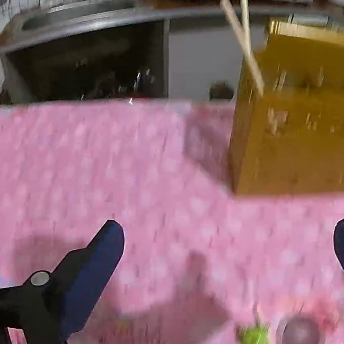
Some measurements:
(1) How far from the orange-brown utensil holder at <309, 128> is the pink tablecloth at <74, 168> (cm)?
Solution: About 26.2 centimetres apart.
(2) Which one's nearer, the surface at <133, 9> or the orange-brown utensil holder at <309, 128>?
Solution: The orange-brown utensil holder at <309, 128> is nearer the lens.
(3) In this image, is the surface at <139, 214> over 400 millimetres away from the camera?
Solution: no
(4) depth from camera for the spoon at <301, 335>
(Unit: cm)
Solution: The camera is 16.9 centimetres from the spoon at <301, 335>.
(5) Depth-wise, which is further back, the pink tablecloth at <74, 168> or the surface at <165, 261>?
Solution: That would be the pink tablecloth at <74, 168>.
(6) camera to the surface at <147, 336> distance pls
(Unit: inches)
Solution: 7.4 inches or so.
